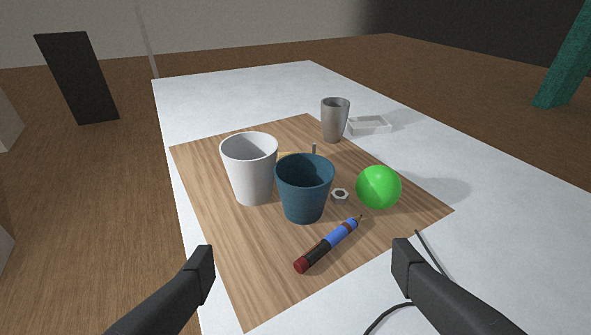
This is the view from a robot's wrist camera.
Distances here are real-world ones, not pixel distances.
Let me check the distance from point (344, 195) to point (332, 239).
9.6 centimeters

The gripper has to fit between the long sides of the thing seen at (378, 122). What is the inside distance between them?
5.6 centimeters

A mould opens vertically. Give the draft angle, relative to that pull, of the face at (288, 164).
10°

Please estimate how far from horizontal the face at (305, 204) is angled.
81°

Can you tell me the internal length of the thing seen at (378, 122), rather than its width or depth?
8.5 centimeters

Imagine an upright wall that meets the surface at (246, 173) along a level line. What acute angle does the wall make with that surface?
8°

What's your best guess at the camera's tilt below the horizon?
35°

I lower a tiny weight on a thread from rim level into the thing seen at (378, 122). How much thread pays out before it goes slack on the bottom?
1.3 centimeters

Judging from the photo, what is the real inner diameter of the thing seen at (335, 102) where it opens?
5.2 centimeters

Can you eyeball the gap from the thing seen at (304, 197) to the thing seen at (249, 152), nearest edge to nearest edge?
0.6 centimeters

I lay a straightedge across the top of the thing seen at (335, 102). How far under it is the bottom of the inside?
8.6 centimeters

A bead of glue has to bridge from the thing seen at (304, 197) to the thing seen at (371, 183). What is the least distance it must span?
4.6 centimeters

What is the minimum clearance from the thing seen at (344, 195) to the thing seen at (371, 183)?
1.3 centimeters

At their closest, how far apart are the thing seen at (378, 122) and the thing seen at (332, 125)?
2.8 centimeters

